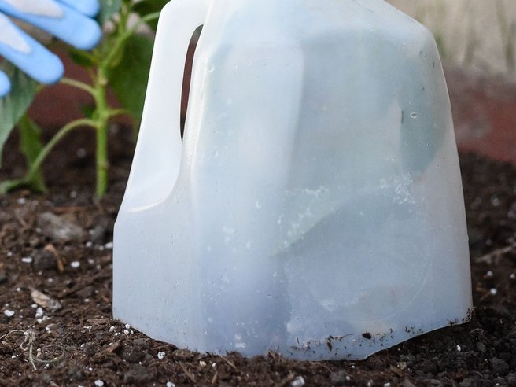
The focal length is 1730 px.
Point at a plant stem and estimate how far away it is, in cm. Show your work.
Position in the image: (101, 128)
Edges: (100, 63), (102, 196)
Apparent span = √((102 - 100)² + (196 - 63)²) = 133 px
Actual span ≈ 8.2 cm
Distance = focal length × actual span / apparent span = 1730 × 8.2 / 133 = 106.7 cm
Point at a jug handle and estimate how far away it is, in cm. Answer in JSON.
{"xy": [165, 101], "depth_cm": 87.5}
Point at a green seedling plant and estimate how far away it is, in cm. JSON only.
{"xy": [116, 45], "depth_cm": 105.2}
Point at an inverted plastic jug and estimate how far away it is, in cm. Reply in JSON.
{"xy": [291, 171], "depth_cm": 82.9}
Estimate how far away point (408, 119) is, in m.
0.846
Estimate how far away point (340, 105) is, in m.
0.835
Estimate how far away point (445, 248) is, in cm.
85.2
